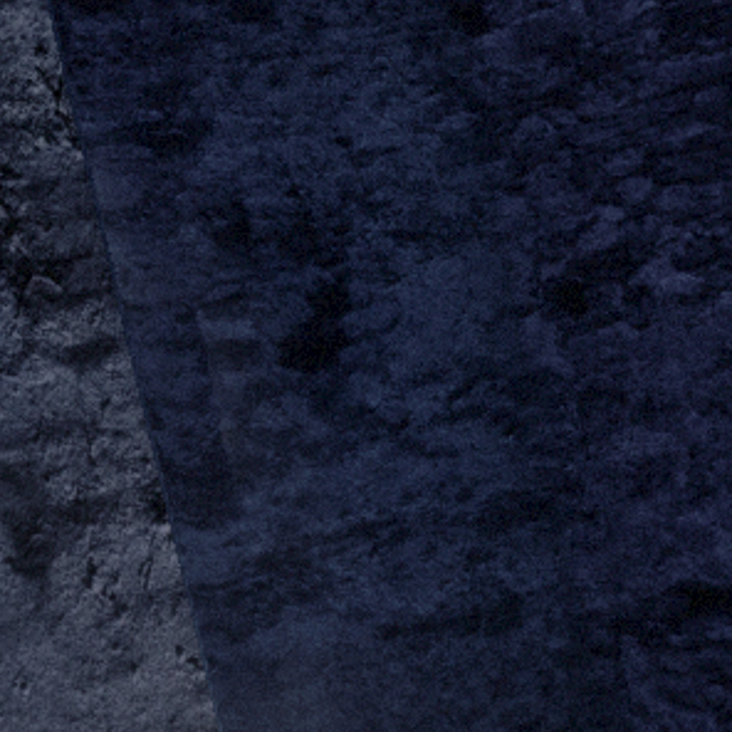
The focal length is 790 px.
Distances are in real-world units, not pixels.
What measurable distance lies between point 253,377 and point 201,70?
4.82ft

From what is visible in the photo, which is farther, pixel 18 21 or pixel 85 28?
pixel 85 28

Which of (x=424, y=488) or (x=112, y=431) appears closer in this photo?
(x=112, y=431)

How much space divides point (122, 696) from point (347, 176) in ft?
9.85

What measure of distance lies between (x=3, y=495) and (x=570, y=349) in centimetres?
323

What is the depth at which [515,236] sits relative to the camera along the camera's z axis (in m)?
4.05

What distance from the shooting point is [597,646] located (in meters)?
4.16

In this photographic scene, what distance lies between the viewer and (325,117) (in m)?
3.84

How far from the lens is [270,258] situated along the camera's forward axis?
3763 millimetres

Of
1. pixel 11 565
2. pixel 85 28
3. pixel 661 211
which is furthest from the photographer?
pixel 661 211

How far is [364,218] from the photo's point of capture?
3885 mm

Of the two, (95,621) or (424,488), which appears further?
(424,488)

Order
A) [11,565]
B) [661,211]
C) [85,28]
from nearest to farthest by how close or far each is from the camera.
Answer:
[11,565]
[85,28]
[661,211]

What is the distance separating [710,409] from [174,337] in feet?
8.41

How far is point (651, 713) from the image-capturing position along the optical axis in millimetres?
4102

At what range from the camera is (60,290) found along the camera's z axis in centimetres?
123

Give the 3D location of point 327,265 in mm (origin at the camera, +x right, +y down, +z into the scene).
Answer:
(-189, -496, 3835)

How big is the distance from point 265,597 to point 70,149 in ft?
9.47

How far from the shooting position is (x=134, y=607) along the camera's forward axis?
126cm

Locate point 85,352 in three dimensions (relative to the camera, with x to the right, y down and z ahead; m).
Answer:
(-0.44, -0.02, 1.24)

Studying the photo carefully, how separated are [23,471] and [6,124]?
532 millimetres

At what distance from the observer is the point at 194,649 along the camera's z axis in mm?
1279

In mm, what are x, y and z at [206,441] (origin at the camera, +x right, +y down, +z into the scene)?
(-739, 340, 3684)
